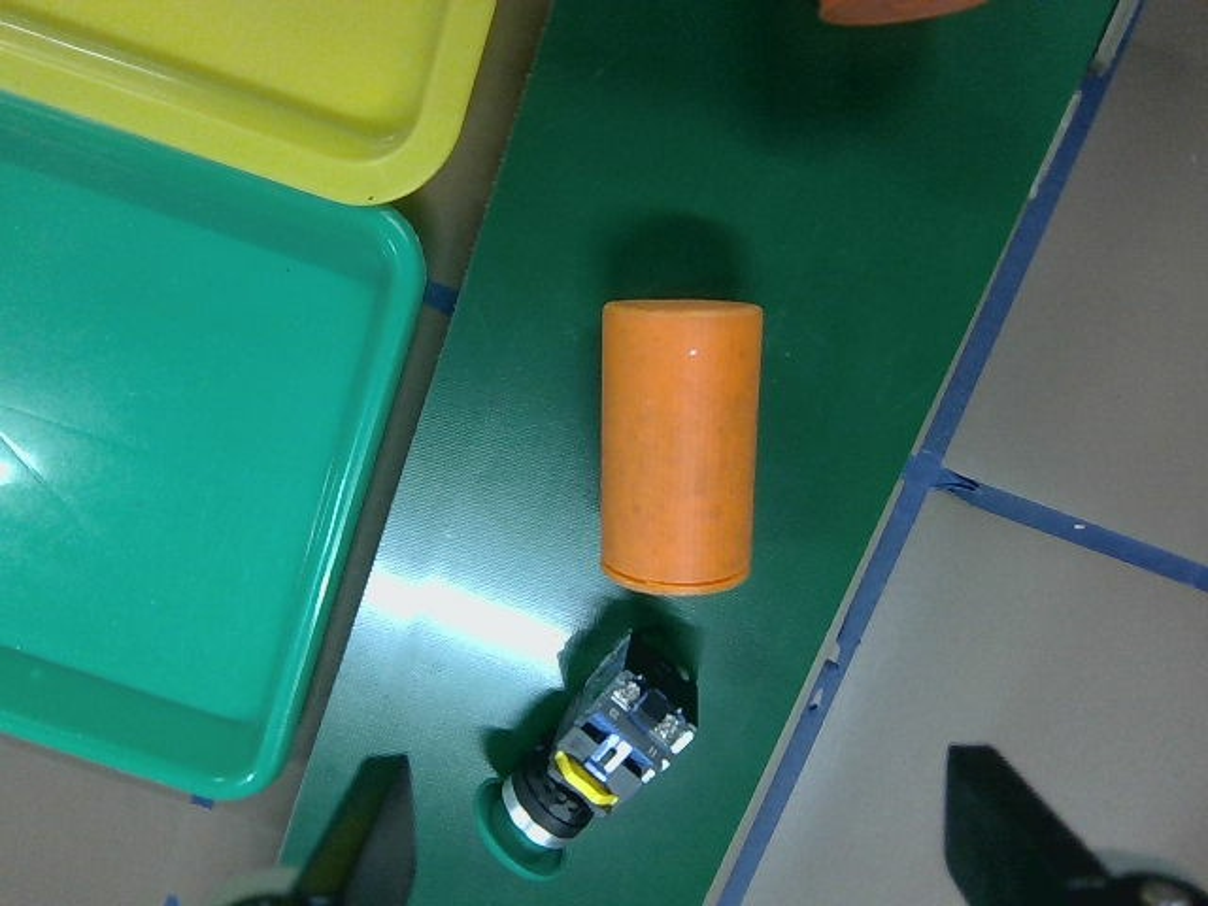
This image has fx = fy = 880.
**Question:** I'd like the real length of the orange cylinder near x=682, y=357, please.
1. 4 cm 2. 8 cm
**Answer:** 2

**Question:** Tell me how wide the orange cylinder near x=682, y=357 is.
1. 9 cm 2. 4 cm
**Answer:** 2

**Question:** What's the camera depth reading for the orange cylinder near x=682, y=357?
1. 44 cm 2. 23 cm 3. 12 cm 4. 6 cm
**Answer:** 2

